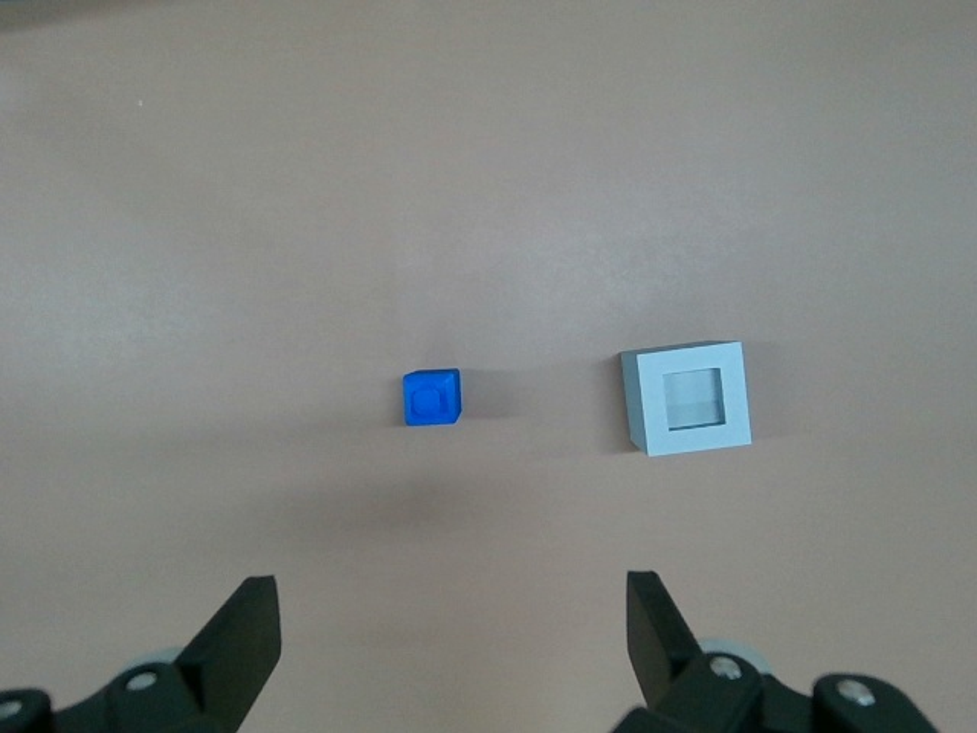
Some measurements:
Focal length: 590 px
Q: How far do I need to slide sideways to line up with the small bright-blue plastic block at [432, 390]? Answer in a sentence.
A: That's 4.8 cm left.
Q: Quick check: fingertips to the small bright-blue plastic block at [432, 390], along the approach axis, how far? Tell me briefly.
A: Close to 36.7 cm.
